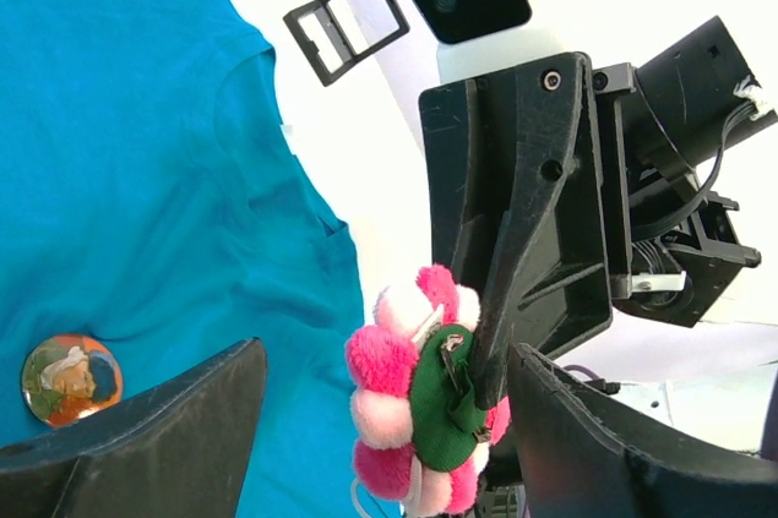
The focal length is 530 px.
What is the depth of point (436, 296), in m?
0.14
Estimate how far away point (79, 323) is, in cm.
24.1
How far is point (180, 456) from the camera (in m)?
0.09
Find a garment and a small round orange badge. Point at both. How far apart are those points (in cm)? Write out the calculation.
Garment: at (108, 212), depth ≈ 26.9 cm
Small round orange badge: at (71, 371), depth ≈ 23.1 cm
Difference across the image ≈ 7.6 cm
Depth difference = 26.9 - 23.1 = 3.8 cm
Straight-line distance = sqrt(difference across the image^2 + depth difference^2) = sqrt(7.6^2 + 3.8^2) = 8.5 cm
